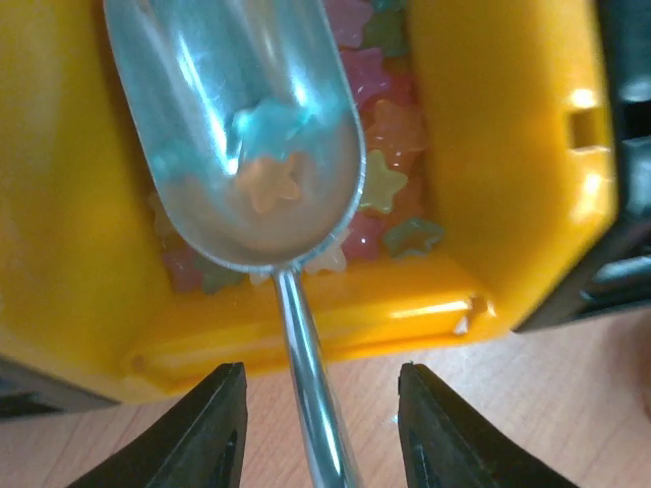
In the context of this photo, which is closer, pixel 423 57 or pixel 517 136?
pixel 517 136

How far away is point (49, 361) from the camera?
85 mm

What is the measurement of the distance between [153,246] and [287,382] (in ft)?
0.235

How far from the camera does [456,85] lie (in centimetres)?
10.6

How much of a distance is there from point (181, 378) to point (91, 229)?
0.048m

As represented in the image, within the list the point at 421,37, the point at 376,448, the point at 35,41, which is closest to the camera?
the point at 35,41

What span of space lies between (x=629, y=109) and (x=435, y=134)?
6.0cm

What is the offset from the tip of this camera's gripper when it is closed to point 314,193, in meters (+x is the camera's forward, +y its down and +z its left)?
(0.009, -0.048, 0.002)

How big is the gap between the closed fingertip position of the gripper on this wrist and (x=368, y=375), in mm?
65

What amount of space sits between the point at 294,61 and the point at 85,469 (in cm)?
17.0

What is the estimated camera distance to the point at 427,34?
0.387 feet

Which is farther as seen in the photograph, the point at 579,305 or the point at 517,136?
the point at 579,305

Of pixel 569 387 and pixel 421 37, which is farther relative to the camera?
pixel 569 387

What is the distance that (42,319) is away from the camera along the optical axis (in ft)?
0.262

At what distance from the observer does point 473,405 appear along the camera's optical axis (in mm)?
158

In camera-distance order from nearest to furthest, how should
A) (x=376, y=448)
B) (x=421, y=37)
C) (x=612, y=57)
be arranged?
(x=612, y=57) → (x=421, y=37) → (x=376, y=448)

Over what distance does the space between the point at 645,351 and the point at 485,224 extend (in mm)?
114

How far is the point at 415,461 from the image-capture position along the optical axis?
0.085 m

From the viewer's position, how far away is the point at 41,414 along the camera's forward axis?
118 millimetres

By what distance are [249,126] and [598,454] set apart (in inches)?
7.38

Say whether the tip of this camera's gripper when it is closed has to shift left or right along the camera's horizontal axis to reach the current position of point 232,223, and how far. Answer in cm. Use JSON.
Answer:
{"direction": "left", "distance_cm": 2.5}

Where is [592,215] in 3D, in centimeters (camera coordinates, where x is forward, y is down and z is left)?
(7.3, -0.6, -5.0)

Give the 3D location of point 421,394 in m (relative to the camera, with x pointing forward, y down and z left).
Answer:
(0.078, 0.029, -0.020)

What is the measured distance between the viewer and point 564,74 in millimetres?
70

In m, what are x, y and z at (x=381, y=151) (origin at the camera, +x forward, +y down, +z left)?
(0.134, -0.032, -0.020)

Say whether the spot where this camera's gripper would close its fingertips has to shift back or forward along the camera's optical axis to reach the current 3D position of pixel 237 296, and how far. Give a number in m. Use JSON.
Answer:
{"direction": "forward", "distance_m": 0.036}

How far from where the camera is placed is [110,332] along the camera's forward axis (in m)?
0.100
